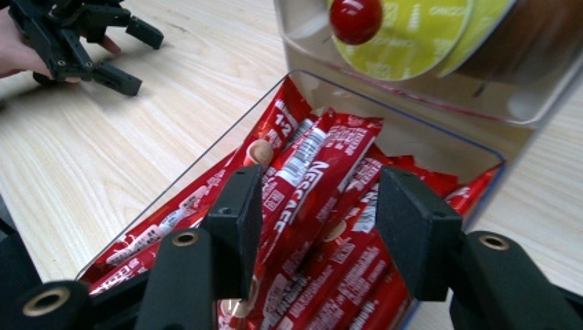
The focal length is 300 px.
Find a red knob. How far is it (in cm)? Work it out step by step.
Pixel: (355, 17)
Opposite edges: (330, 22), (380, 22)
Size in the image = 380 - 330 = 50 px
Physical size ≈ 1.6 cm
Depth = focal length × physical size / size in the image = 300 × 1.6 / 50 = 9.6 cm
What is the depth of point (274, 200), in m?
0.144
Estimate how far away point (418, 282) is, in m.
0.072
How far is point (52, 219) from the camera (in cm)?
23.5
